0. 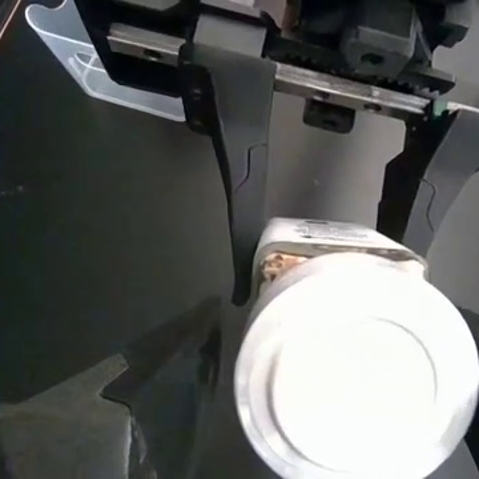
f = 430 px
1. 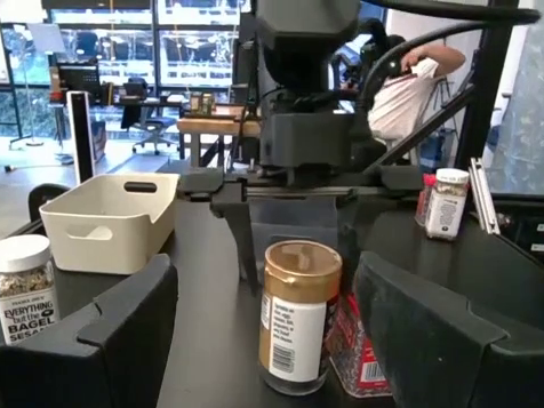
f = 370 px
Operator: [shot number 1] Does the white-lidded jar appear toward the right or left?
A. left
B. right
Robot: A.
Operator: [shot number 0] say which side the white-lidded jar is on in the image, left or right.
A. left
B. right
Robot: B.
